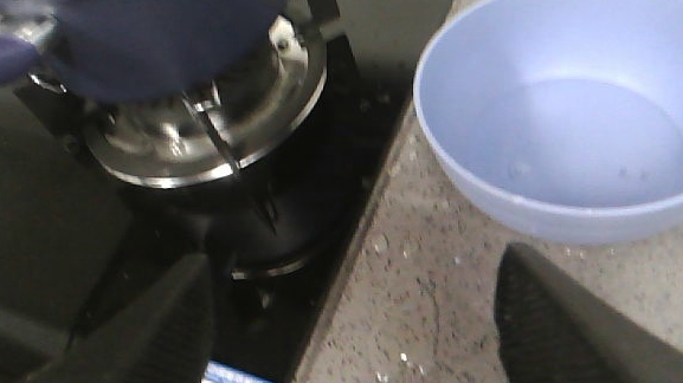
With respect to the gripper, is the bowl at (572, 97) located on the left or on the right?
right
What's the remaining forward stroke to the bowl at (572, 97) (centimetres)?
21.2 cm
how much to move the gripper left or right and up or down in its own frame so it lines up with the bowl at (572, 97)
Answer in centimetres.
12.3 cm to the right / 2.5 cm down
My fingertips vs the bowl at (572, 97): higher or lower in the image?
lower
